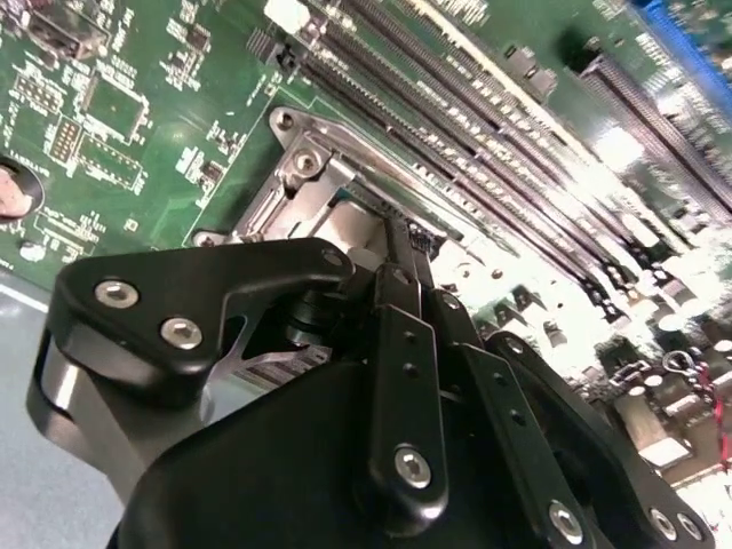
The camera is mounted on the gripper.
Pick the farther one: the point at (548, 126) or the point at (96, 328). the point at (548, 126)
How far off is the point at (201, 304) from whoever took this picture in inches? 3.1 inches
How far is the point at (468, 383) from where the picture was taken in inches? 3.6 inches
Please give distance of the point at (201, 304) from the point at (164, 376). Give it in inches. 0.6 inches
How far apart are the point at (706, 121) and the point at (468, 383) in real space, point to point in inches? 4.7 inches
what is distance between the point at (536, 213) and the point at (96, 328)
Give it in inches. 5.4 inches
